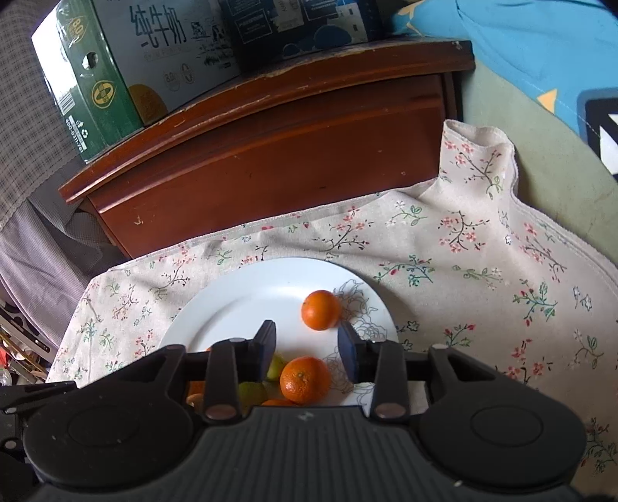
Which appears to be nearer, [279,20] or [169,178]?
[169,178]

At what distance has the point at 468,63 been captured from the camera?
181mm

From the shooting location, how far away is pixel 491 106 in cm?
17.9

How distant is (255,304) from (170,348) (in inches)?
6.35

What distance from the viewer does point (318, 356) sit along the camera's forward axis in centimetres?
19.9

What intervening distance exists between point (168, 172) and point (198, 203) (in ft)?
0.17

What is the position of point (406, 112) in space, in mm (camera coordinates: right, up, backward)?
(94, 139, -232)

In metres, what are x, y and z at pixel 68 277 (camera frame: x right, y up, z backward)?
(-0.487, -0.036, -0.443)

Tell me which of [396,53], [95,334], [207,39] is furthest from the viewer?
[207,39]

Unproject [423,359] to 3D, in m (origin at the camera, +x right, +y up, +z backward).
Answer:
(0.040, -0.034, -0.088)

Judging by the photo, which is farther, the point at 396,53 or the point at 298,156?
the point at 298,156

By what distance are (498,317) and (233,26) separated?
1.807 ft

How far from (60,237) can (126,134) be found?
36.8 centimetres

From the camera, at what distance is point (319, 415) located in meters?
0.06

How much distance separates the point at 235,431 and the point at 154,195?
30.9 centimetres

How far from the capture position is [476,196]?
0.23 meters

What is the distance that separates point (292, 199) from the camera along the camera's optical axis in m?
0.30

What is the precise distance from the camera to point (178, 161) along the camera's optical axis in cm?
26.4

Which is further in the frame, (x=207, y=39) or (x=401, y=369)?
(x=207, y=39)

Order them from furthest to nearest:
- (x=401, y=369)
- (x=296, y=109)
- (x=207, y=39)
(x=207, y=39) → (x=296, y=109) → (x=401, y=369)

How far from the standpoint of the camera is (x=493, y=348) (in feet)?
0.53

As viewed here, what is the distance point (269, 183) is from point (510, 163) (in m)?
0.23

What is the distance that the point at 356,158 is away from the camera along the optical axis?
27.0 centimetres
